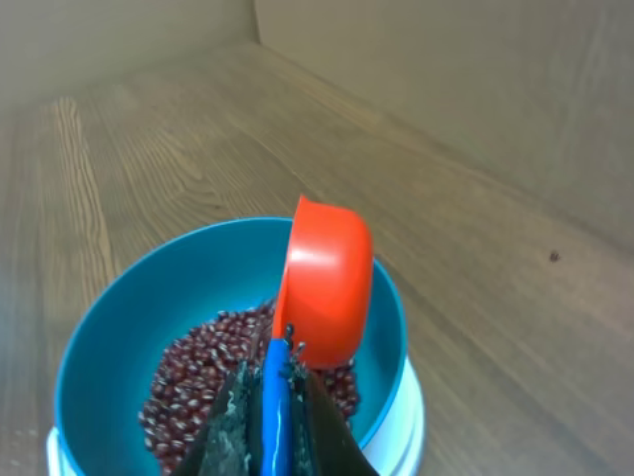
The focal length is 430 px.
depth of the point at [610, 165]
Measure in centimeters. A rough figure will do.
That's 34cm.
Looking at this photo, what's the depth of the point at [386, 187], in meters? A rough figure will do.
0.46m, roughly.
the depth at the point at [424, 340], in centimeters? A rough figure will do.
Approximately 31cm.
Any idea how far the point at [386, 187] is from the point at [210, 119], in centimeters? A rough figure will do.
About 32cm apart.
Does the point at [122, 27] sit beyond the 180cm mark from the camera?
no
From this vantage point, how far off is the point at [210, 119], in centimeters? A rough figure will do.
About 64cm.
